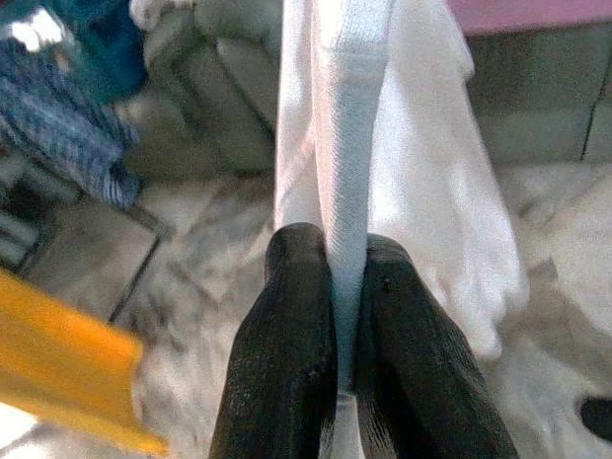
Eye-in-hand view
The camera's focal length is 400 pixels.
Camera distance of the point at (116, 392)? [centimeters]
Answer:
Maybe 88.8 centimeters.
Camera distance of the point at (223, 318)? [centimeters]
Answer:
Maybe 106.1 centimeters.
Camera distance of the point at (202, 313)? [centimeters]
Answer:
Maybe 110.1 centimeters.
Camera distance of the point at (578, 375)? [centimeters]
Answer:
Maybe 67.8 centimeters.
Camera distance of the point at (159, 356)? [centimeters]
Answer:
Maybe 107.8 centimeters.
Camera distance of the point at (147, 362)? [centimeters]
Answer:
Maybe 108.2 centimeters.
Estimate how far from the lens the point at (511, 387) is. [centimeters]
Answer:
The depth is 70.8 centimeters.
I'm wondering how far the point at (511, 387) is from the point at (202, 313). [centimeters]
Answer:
Just about 76.3 centimeters.
